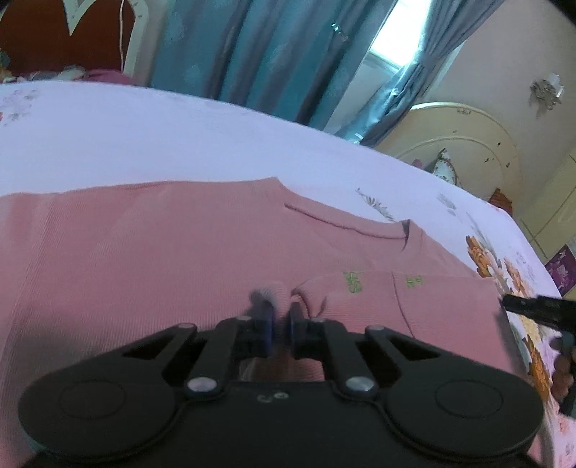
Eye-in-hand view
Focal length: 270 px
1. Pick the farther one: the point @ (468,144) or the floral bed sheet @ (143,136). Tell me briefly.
The point @ (468,144), it's more distant.
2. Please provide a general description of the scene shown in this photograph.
A pinkish garment is spread out on a pale sheet with a printed pattern along one side, and a black gripper in the foreground is positioned over a bunched part of the fabric. Another dark gripper is partly visible at the right edge, near a corner of the garment. Blue-grey curtains hang in the background beside a bright window.
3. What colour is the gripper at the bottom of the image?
The gripper is black.
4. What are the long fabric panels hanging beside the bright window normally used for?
Blocking light and providing privacy
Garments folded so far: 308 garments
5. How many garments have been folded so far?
308 garments
